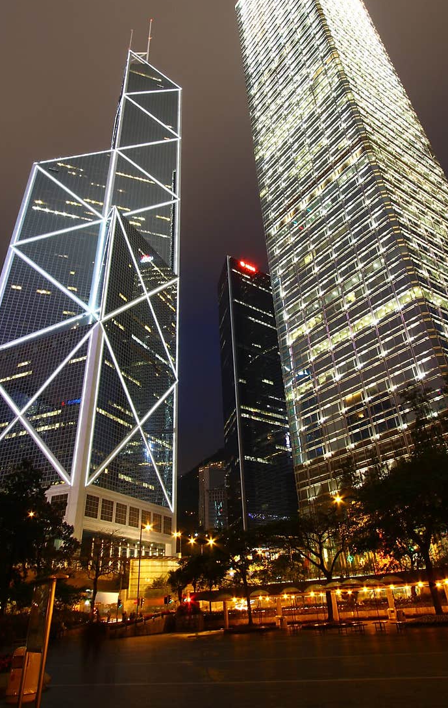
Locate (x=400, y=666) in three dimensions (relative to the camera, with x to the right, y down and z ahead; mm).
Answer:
(4479, 7822, 12158)

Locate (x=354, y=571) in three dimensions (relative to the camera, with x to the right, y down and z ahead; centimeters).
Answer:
(2186, 3615, 7958)

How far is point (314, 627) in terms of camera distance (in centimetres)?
3165

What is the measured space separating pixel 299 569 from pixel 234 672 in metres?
65.5

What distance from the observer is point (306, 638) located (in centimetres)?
2504

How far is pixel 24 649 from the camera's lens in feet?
39.7

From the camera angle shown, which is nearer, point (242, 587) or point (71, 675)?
point (71, 675)

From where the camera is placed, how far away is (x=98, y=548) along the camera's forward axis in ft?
271

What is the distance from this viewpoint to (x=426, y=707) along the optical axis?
764cm

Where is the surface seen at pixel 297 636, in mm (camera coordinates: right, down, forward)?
(4188, 15871, 27372)

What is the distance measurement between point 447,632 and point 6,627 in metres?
30.4

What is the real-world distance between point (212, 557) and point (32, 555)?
31239 millimetres

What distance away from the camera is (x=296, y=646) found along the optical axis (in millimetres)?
20270

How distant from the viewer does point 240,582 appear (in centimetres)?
6881

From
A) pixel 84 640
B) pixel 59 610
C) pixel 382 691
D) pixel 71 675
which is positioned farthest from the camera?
pixel 59 610

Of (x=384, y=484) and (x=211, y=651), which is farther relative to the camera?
(x=384, y=484)

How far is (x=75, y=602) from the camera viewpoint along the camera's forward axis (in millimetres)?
59322

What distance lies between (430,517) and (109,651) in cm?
1955

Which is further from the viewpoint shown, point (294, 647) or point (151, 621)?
point (151, 621)

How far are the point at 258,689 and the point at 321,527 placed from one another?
39.4 meters

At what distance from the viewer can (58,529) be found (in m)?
44.5

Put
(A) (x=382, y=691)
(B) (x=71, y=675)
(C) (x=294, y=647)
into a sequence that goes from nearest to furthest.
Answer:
(A) (x=382, y=691) → (B) (x=71, y=675) → (C) (x=294, y=647)

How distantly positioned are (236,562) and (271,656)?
43.8 metres
